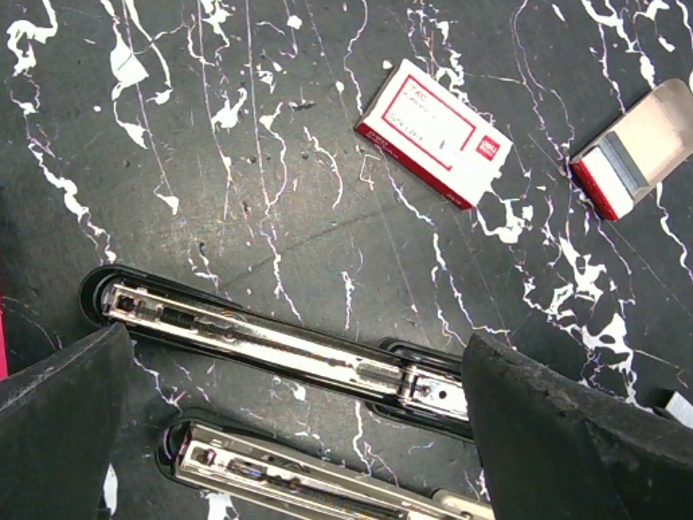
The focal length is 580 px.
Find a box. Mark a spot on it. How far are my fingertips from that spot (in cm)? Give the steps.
Where the fingertips would meet: pixel (291, 342), depth: about 14.9 cm
Box: pixel (423, 126), depth: about 27.4 cm
Ahead = object depth - fingertip depth = 27.4 - 14.9 = 12.5 cm
Right of the fingertips: about 6.0 cm
Down from the fingertips: about -8.6 cm
Total distance = sqrt(ahead^2 + right^2 + down^2) = sqrt(12.5^2 + 6.0^2 + (-8.6)^2) = 16.3 cm
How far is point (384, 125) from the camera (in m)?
0.27
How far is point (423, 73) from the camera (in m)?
0.27
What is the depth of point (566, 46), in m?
0.30
